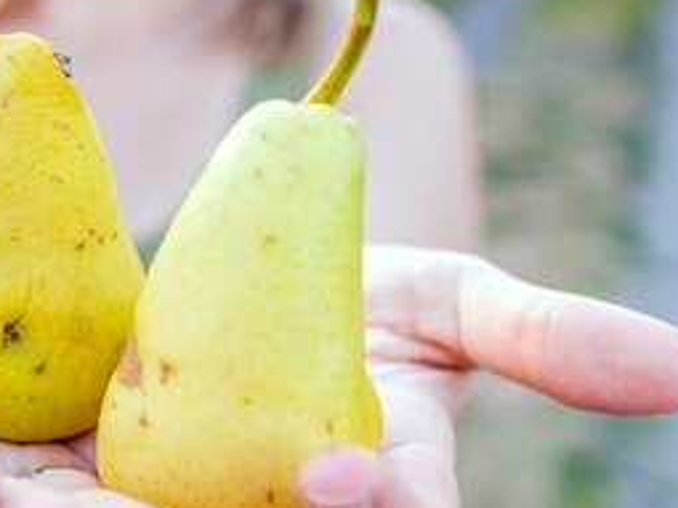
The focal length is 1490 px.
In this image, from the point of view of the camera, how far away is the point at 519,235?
26.0 ft

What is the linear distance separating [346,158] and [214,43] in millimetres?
1094

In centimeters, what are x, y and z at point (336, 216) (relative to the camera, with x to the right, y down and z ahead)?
(0, -3, 132)

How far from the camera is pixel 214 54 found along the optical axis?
2393 mm

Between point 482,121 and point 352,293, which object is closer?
point 352,293

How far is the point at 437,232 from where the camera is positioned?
88.3 inches

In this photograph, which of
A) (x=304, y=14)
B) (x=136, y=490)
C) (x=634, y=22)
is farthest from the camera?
(x=634, y=22)

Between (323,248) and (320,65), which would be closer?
(323,248)

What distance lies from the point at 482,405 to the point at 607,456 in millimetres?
542

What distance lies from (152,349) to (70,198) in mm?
190

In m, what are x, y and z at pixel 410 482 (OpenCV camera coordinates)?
(0.06, 0.18, 1.17)

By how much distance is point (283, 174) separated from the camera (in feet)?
4.32

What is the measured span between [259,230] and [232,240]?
0.02 metres

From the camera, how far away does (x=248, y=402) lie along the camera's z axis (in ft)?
4.04

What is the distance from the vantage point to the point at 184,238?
4.32ft

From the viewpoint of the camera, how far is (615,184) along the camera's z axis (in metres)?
9.30

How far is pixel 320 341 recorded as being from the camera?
4.10ft

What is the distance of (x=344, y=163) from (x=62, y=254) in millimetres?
271

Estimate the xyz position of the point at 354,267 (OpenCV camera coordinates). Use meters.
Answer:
(0.01, 0.01, 1.33)

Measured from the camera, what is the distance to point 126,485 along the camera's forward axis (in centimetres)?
125

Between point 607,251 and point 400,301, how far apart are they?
654 centimetres

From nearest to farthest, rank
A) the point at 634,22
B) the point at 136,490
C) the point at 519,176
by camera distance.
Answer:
the point at 136,490, the point at 519,176, the point at 634,22

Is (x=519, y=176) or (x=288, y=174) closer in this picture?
(x=288, y=174)
